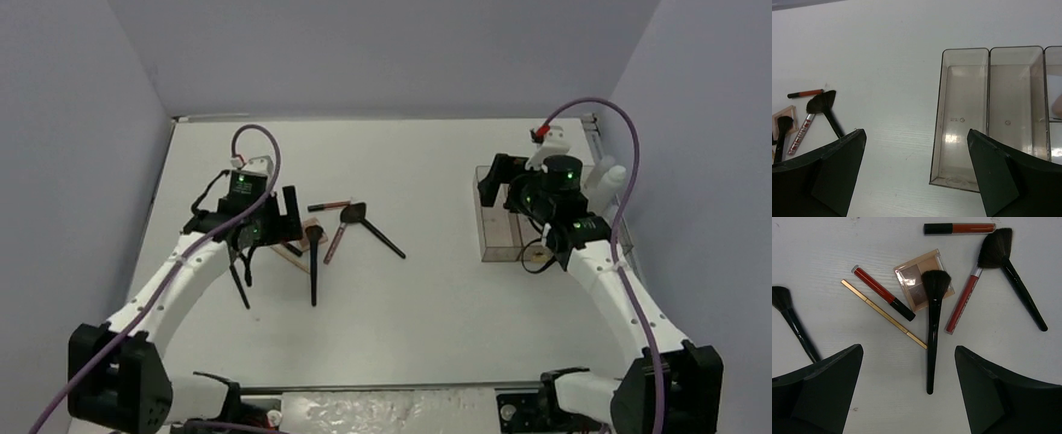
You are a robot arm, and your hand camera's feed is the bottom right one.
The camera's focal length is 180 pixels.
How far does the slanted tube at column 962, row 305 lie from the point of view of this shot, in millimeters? approx. 261 millimeters
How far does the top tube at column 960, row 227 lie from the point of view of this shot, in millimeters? approx. 240 millimeters
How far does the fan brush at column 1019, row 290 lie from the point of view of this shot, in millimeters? approx. 275 millimeters
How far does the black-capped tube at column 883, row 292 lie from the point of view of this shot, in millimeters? approx. 238 millimeters
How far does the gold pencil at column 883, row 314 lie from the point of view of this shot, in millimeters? approx. 248 millimeters
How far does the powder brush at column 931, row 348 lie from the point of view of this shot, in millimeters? approx. 263 millimeters
